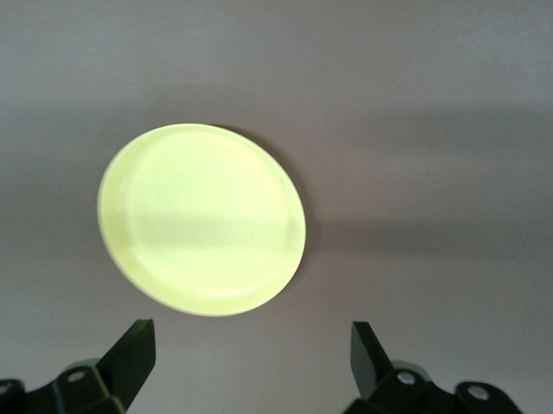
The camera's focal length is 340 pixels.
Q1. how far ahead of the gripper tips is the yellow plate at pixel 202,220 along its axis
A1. About 14.7 centimetres.

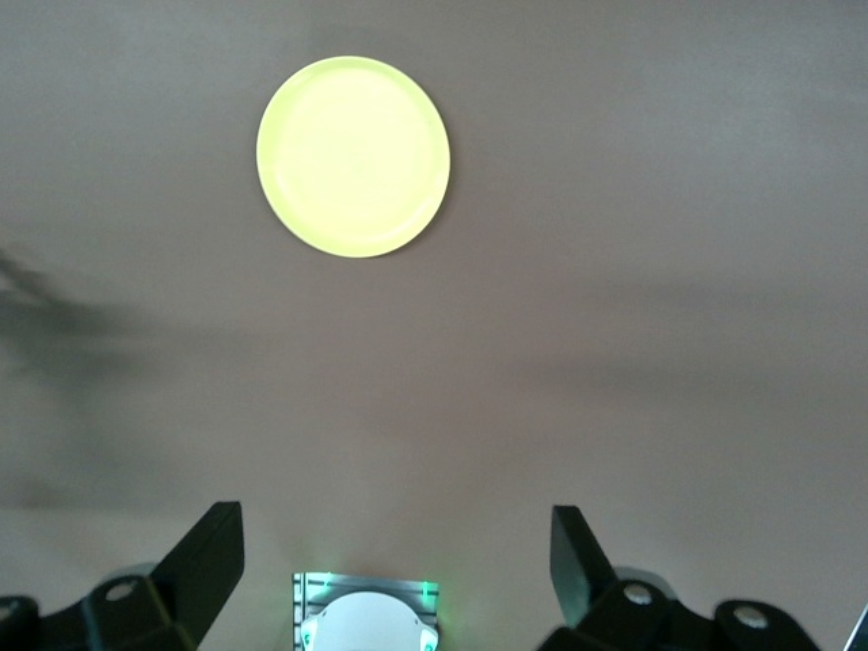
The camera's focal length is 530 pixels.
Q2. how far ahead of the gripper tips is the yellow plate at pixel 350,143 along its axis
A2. About 37.0 centimetres.

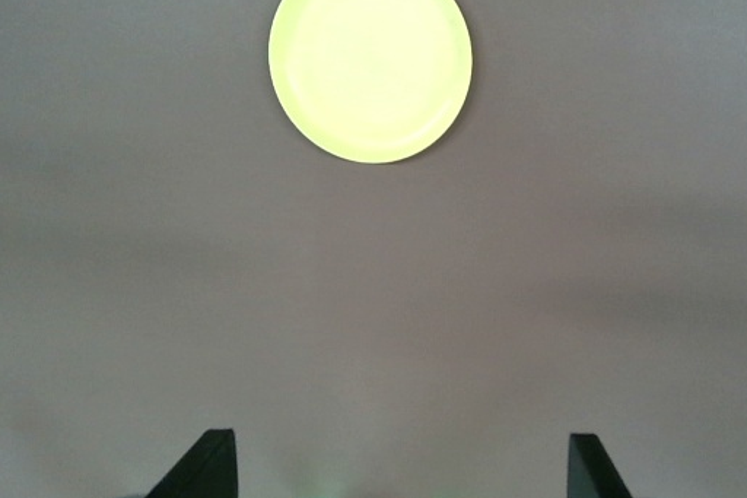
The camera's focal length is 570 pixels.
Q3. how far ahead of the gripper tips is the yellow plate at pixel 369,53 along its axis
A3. About 38.2 centimetres.

